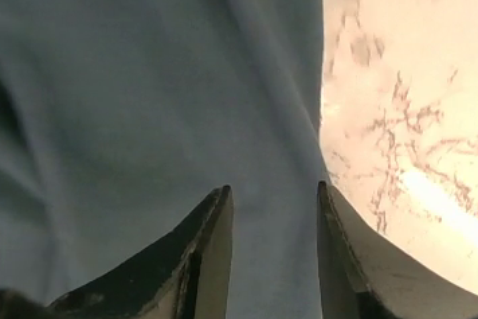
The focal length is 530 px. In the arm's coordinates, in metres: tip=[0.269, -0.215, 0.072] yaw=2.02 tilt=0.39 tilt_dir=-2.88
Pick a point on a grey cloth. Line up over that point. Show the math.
Grey cloth: pixel (83, 28)
Spot straight below the gripper: (260, 101)
Gap right in the picture ~ -0.061 m
Gap up in the picture ~ 0.032 m
Picture right, in the arm's axes = (cos(yaw), sin(yaw)) = (cos(2.02), sin(2.02)) = (-0.434, 0.901)
Picture up, in the arm's axes = (-sin(yaw), cos(yaw)) = (-0.901, -0.434)
Move = gap right * picture right + gap up * picture up = -0.061 * (-0.434, 0.901) + 0.032 * (-0.901, -0.434) = (-0.002, -0.069) m
New position = tip + move = (0.269, -0.215) + (-0.002, -0.069) = (0.267, -0.284) m
Length of the move = sqrt((-0.002)**2 + (-0.069)**2) = 0.069 m
Lined up already (within 0.02 m)? 0.069 >= 0.02, so no
